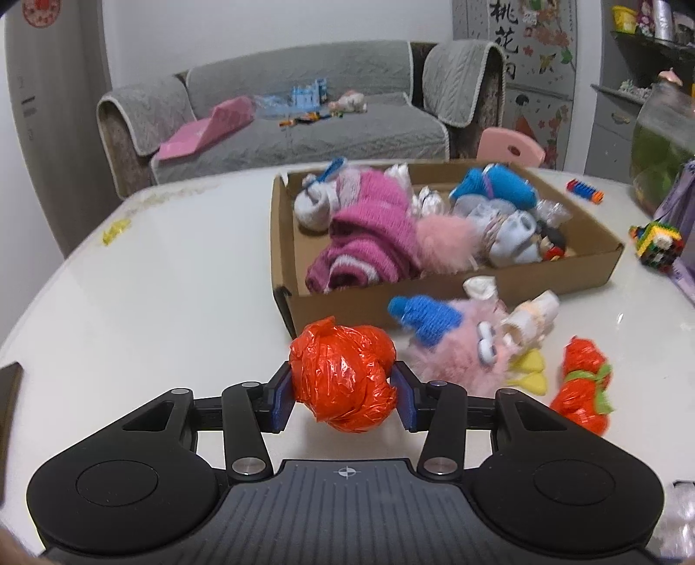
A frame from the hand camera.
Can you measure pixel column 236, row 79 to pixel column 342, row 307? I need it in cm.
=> Estimated: 164.4 cm.
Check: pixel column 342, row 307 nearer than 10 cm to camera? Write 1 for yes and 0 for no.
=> 0
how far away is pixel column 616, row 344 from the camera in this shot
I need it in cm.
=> 20.7 cm or so.
